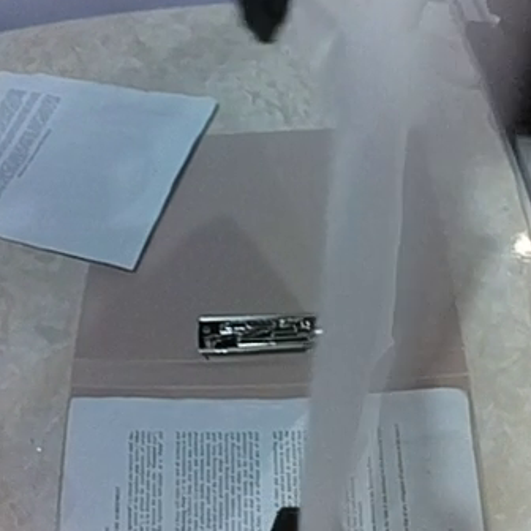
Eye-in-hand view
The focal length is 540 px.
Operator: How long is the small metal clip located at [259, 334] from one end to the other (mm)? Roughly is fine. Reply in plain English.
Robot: Roughly 94 millimetres at its longest.
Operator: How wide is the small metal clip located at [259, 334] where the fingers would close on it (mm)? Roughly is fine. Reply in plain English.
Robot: Around 30 millimetres, I'd say.
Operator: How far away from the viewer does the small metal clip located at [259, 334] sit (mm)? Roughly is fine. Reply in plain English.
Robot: Roughly 407 millimetres from the viewpoint.
